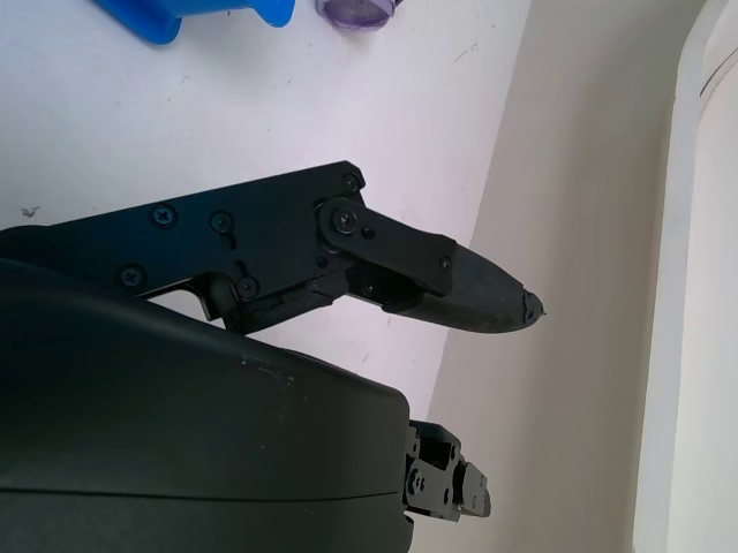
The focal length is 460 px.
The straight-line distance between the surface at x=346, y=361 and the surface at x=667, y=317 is 28.9 cm.
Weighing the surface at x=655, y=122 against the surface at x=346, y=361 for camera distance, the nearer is the surface at x=346, y=361.
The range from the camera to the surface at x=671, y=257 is 42.2 cm.
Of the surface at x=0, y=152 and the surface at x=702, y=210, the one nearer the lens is the surface at x=0, y=152.
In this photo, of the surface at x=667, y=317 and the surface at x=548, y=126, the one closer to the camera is the surface at x=667, y=317.
